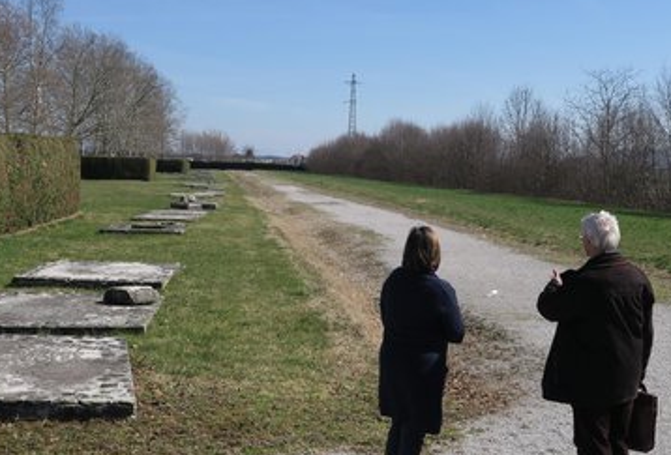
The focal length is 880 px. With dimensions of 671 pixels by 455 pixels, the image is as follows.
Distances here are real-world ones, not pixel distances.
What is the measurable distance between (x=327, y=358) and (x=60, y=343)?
228cm

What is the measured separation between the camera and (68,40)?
65807mm

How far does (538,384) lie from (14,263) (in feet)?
29.1

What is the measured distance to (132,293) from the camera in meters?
9.42

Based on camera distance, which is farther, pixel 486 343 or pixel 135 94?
pixel 135 94

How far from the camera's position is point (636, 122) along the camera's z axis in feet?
152

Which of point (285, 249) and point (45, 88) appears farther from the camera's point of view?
point (45, 88)

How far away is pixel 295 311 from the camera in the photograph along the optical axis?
10.0 meters

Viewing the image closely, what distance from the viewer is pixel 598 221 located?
4.33 meters

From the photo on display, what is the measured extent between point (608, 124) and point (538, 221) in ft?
75.7

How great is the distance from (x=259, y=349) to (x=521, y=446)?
2.96 m

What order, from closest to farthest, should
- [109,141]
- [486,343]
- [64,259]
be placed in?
1. [486,343]
2. [64,259]
3. [109,141]

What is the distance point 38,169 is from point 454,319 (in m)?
17.0

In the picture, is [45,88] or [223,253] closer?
[223,253]

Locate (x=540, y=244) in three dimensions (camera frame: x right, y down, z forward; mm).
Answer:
(4848, 398, 21069)

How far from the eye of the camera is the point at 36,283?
11088mm

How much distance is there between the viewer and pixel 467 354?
8.80 m

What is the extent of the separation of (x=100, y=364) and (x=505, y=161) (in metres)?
56.4

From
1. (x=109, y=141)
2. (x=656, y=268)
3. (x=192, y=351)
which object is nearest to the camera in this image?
(x=192, y=351)

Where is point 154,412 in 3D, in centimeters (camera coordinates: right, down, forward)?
(-121, 124, 582)

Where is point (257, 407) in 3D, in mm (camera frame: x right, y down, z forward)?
(-543, 1252, 6105)

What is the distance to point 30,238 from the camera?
17081mm

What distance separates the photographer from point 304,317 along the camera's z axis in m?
9.70
